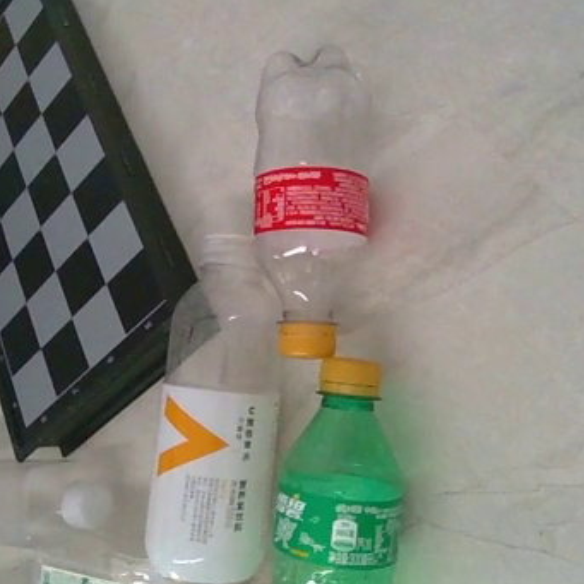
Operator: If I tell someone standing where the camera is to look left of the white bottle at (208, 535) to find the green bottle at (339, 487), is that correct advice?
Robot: no
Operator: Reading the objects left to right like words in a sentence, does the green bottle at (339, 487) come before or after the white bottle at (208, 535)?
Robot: after
